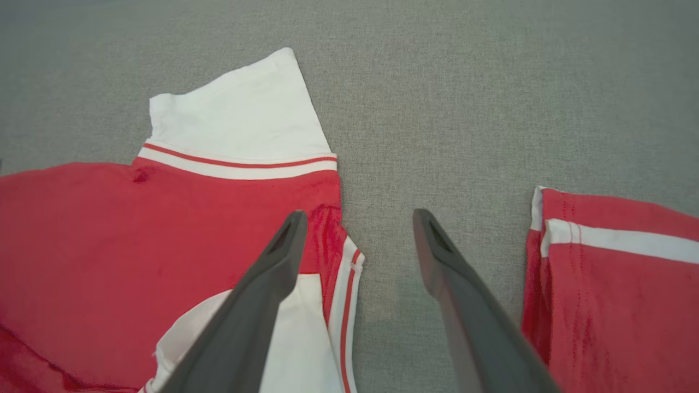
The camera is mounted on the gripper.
<question>Estimate the true distance between the point at (471, 18) and the point at (337, 356).
[a] 0.307 metres [b] 1.234 metres [c] 0.488 metres [d] 0.776 metres</question>
<answer>a</answer>
<question>how far away is the point at (471, 18) from the camera in this shot
[a] 0.149 metres [b] 0.246 metres</question>
<answer>b</answer>
<question>What's the distance to the point at (88, 360) from the camera position?
[a] 0.401 metres [b] 0.042 metres [c] 0.188 metres [d] 0.088 metres</question>
<answer>c</answer>
<question>What's the depth to the point at (339, 352)?
[a] 0.374 metres [b] 0.174 metres</question>
<answer>b</answer>
<question>the depth at the point at (337, 356)?
[a] 0.318 metres [b] 0.173 metres</question>
<answer>b</answer>
